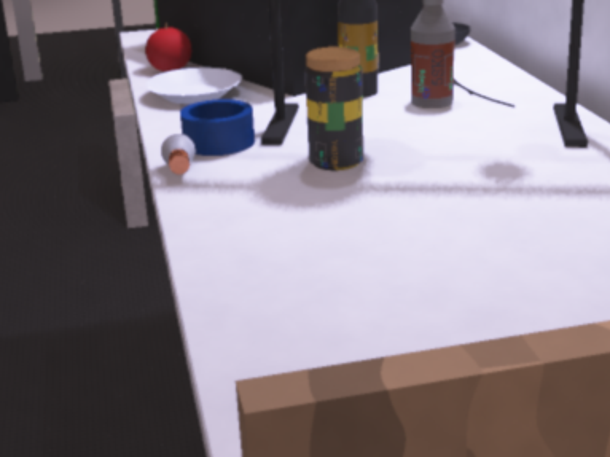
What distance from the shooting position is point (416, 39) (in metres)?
1.416

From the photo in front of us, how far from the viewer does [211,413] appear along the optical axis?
771 millimetres

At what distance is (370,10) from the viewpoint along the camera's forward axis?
1.458m

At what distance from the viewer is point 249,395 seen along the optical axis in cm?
32.7

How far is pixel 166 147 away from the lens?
48.91 inches

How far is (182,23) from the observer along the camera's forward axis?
1728 mm

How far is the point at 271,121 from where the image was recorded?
1.384 metres

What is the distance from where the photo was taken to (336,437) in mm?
330

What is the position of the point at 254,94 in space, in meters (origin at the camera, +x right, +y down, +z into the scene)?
(-0.081, -0.212, 1.549)

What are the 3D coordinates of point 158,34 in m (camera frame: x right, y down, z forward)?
(-0.249, -0.330, 1.656)

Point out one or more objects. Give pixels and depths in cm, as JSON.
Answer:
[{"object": "bottle", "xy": [432, 54], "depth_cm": 141.2}]
